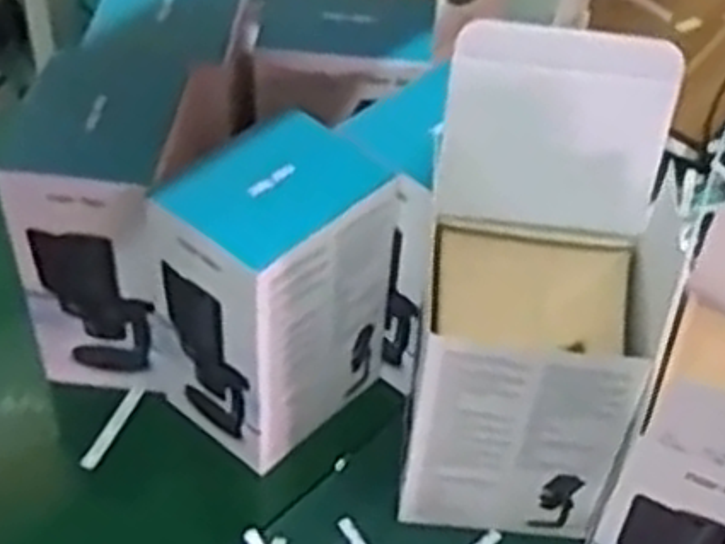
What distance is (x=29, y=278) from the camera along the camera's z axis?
0.915 meters

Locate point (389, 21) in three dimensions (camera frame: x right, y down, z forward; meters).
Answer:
(0.025, -0.215, 1.012)

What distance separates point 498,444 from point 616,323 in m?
0.118

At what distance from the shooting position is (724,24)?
4.699ft

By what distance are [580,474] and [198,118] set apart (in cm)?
41.2

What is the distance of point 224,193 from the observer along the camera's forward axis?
2.741ft

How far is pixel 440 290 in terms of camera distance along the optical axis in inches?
31.71

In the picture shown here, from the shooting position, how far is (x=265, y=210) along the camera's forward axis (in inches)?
33.02

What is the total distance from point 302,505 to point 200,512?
65.5 centimetres

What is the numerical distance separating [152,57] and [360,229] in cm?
27.8

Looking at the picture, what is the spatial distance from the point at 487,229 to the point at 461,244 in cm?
2.1

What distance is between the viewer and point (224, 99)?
0.956 meters

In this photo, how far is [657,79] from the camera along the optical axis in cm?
74.3

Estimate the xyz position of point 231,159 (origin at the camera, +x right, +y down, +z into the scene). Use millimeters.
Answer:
(-95, -80, 845)

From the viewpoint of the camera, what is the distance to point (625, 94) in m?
0.748

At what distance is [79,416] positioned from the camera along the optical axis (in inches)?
39.45

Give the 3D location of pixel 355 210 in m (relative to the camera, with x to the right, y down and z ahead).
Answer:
(-0.004, -0.043, 0.837)
